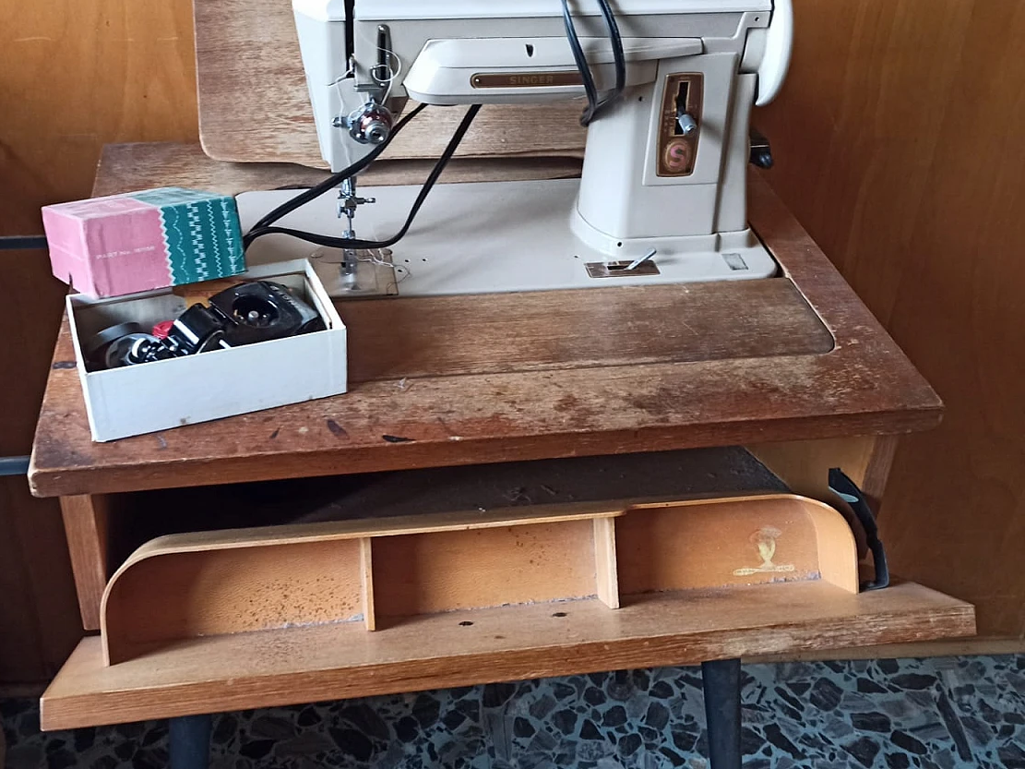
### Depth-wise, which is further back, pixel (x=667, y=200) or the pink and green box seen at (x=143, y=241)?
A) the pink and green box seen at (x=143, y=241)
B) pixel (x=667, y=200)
B

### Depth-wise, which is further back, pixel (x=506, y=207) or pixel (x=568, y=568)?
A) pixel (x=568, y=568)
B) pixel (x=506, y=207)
B

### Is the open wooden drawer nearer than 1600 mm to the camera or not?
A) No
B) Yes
B

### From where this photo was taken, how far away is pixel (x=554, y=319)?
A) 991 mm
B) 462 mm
A

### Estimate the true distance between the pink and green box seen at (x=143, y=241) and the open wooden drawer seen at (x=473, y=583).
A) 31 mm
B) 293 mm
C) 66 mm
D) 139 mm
B

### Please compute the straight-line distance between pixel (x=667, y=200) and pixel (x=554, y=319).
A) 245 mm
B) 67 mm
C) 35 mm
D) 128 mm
D

